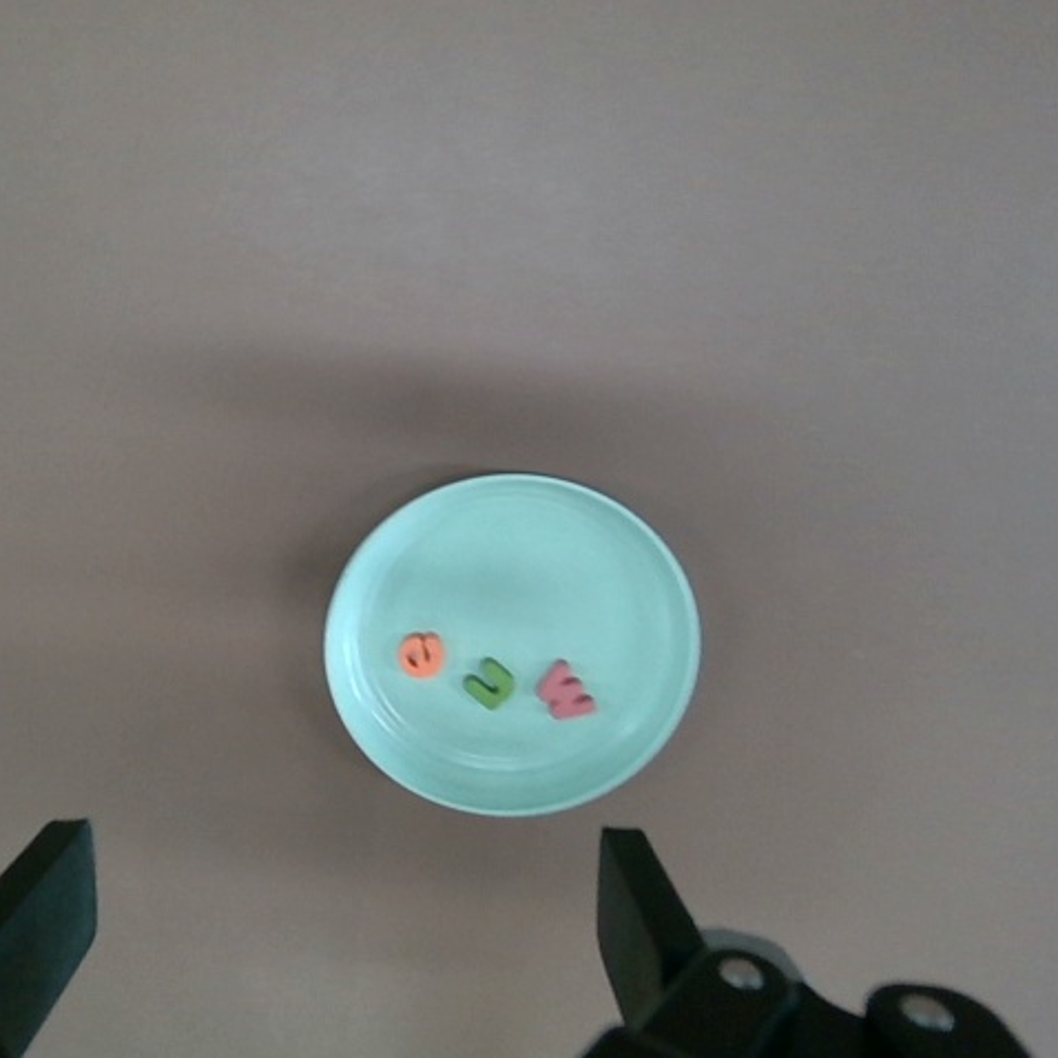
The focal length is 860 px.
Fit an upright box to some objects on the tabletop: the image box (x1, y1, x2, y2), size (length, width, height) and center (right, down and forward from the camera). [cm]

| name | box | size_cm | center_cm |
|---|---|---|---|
| turquoise plate | [325, 474, 699, 815] | [19.3, 19.0, 2.2] | [-1.1, 6.5, 47.5] |

